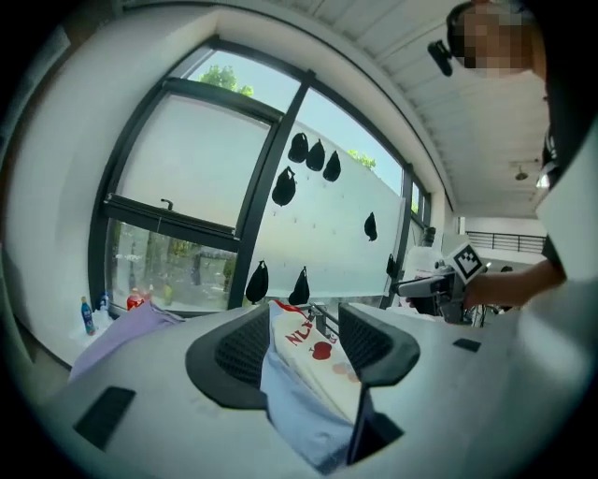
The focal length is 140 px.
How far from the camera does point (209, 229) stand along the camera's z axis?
2.109 feet

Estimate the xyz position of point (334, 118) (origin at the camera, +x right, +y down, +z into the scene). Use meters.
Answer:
(0.290, -1.091, 1.043)

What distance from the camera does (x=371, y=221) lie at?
128.6 cm

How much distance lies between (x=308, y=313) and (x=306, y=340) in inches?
8.63

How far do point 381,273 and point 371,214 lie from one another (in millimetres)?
701

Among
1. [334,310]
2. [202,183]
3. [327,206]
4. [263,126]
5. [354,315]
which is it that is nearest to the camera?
[354,315]

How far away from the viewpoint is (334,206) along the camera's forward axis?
1078 millimetres

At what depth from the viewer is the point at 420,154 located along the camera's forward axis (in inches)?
52.60

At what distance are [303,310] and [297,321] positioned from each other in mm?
124

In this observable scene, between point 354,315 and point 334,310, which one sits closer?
point 354,315

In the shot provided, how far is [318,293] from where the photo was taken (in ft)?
3.53

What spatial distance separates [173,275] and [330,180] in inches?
48.48

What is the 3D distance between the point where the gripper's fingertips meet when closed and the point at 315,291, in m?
1.02

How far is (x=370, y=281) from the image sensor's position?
138.0 centimetres

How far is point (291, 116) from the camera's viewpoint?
2.497 feet

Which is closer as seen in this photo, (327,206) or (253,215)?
(253,215)

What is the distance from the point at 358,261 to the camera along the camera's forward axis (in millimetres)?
1257

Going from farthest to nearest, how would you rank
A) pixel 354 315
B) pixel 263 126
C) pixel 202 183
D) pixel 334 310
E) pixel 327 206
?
pixel 334 310
pixel 327 206
pixel 263 126
pixel 202 183
pixel 354 315

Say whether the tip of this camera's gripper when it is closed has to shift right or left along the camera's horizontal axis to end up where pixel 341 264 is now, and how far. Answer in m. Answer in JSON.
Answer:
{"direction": "right", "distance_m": 0.317}

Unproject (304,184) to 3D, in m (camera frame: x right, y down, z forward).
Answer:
(0.007, -0.370, 0.945)

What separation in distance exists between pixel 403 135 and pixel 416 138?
0.572 feet

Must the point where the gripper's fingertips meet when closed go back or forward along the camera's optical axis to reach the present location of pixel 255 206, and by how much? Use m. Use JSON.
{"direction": "forward", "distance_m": 0.609}

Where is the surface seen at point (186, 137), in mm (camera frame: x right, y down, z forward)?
(-662, -572, 558)

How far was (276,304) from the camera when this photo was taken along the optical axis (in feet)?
1.63

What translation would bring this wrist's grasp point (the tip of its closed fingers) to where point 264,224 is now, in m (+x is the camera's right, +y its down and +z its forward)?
(-0.244, -0.139, 0.739)

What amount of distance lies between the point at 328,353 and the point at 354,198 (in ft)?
3.77
